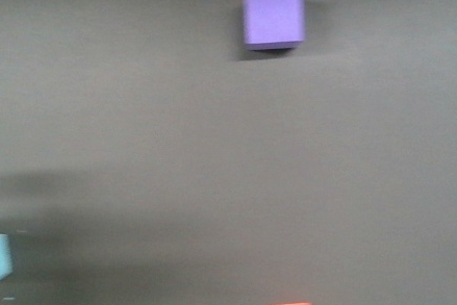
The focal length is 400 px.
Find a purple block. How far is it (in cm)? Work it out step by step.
Position in the image: (272, 8)
Endpoints: (243, 18), (303, 16)
Size in pixels = √((303 - 243)² + (18 - 16)²) = 60 px
Real size ≈ 6.7 cm
Depth = focal length · real size / size in pixels = 400 · 6.7 / 60 = 44.7 cm
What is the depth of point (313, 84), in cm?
51.6
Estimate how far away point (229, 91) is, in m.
0.52
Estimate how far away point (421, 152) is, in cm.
52.5
